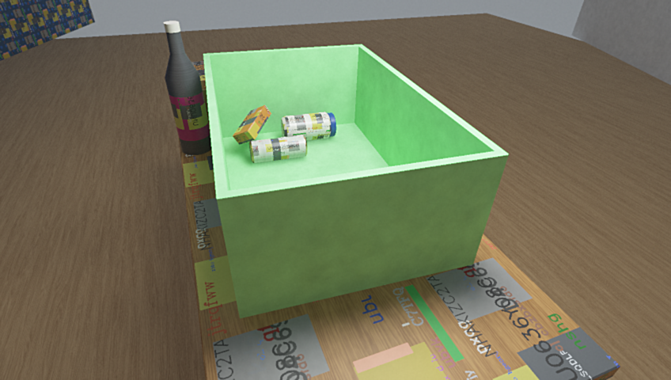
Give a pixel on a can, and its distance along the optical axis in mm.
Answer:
[278, 149], 902 mm

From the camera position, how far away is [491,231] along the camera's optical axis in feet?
5.706

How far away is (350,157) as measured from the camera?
0.957 meters

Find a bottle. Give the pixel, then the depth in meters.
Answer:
(186,96), 0.867 meters

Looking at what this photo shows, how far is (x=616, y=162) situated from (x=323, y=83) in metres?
2.114

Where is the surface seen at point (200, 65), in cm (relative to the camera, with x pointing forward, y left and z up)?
(153.2, 54.0, 49.9)

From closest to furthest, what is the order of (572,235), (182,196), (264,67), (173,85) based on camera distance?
(173,85) < (264,67) < (572,235) < (182,196)

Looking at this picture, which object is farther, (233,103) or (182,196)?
(182,196)

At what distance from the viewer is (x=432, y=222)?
1.884 ft

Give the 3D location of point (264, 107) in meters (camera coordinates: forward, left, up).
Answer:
(0.951, 0.176, 0.205)

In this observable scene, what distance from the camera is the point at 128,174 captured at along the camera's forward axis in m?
2.055

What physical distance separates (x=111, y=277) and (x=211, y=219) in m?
0.985

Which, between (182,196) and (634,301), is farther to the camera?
(182,196)

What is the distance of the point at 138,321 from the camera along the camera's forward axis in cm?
131.4

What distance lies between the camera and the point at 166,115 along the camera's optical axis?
8.752ft

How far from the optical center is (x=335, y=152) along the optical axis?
0.975m

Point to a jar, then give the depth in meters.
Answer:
[309,126], 0.978 meters

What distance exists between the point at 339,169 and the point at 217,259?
0.368 m

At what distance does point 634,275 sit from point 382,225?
1.532 m

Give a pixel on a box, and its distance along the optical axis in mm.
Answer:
(252, 125), 902 mm

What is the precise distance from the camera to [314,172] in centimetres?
89.3
